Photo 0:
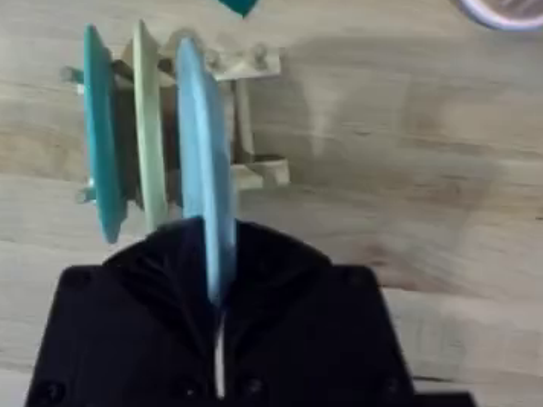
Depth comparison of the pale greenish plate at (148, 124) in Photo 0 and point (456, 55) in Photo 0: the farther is point (456, 55) in Photo 0.
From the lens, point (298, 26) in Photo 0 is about 0.348 meters away.
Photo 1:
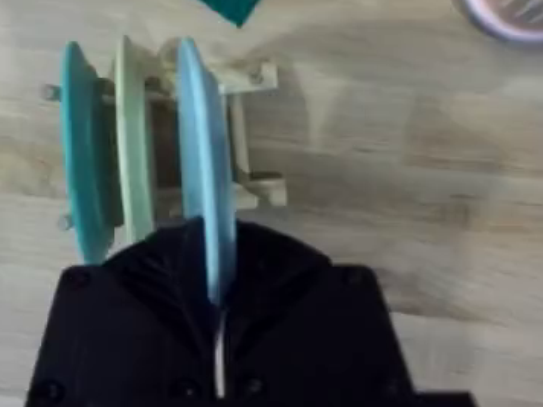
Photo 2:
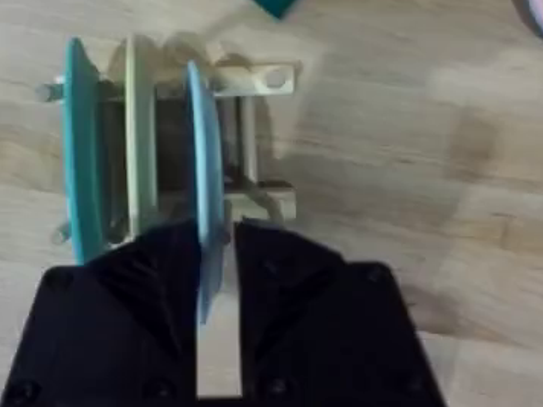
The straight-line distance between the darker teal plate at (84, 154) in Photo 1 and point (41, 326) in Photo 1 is 0.177 meters.
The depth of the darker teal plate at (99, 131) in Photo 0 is 0.237 meters.
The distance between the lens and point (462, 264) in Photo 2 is 0.331 meters.
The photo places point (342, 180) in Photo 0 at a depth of 0.360 meters.
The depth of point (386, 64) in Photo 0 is 0.353 meters.
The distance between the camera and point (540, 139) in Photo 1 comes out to 0.339 meters.
